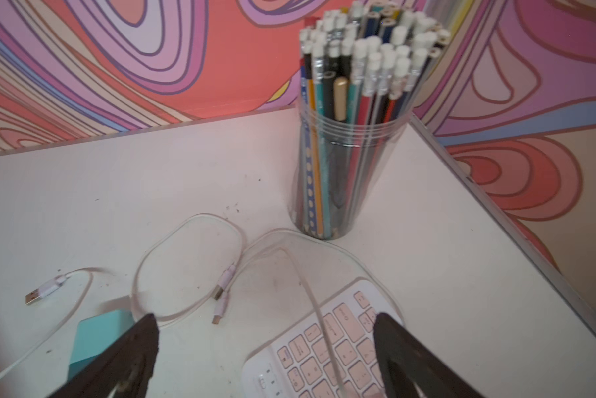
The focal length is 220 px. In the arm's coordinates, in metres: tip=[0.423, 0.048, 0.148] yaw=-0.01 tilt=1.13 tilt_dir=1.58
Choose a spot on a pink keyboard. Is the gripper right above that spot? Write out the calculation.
Pink keyboard: pixel (288, 369)
Where the gripper would land: (273, 356)
Offset right in the image ≈ 0.013 m
Offset up in the image ≈ -0.009 m
Image right, in the arm's axes = (cos(yaw), sin(yaw)) = (cos(-0.01), sin(-0.01)) = (1.000, -0.010)
Image up, in the arm's axes = (-sin(yaw), cos(yaw)) = (0.010, 1.000)
Move = offset right * image right + offset up * image up = 0.013 * (1.000, -0.010) + (-0.009) * (0.010, 1.000) = (0.013, -0.009) m
Goal = tip + move = (0.423, 0.048) + (0.013, -0.009) = (0.436, 0.039) m
Length of the move = sqrt(0.013^2 + (-0.009)^2) = 0.016 m
Lined up (within 0.02 m)? 0.016 < 0.02, so yes
